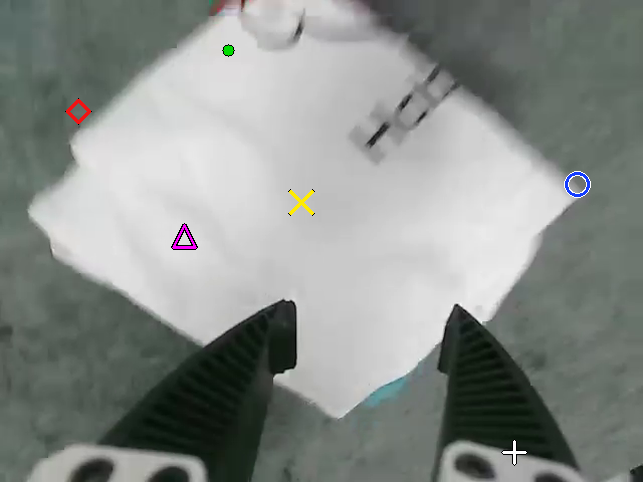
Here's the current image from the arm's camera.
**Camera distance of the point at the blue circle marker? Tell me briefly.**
Looks like 29.5 centimetres.

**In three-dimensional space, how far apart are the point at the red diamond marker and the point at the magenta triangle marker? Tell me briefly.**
Roughly 11.8 centimetres.

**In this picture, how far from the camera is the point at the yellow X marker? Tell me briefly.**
Approximately 19.5 centimetres.

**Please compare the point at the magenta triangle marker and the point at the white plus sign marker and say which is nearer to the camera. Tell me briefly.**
The point at the white plus sign marker is in front.

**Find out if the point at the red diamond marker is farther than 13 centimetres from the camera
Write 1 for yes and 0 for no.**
1

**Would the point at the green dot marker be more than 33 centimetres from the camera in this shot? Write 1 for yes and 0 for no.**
0

